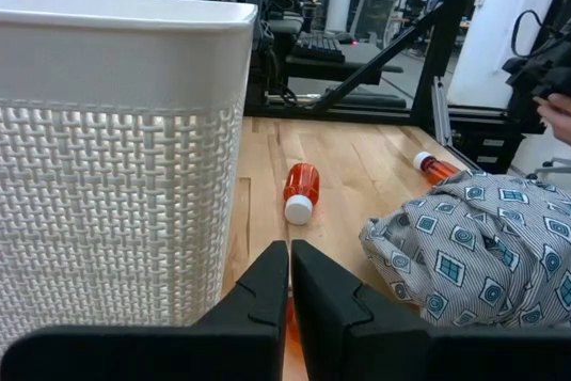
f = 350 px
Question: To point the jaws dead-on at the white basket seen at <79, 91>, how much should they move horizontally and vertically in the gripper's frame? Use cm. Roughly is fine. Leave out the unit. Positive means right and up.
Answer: -6, 5

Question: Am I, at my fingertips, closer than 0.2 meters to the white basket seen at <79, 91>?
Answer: Yep

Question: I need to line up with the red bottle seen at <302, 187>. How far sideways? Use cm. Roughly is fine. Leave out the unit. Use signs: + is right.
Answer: 4

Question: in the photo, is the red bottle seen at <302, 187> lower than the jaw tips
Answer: Nope

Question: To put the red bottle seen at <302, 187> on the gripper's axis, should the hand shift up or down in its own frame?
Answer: down

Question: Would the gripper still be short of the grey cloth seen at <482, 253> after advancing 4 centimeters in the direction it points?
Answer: Yep

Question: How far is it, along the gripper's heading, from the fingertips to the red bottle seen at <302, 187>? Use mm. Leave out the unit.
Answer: 290

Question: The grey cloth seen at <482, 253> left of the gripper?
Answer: Nope

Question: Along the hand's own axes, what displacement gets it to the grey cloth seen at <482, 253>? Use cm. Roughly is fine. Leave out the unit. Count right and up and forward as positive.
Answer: 14, -6, 11

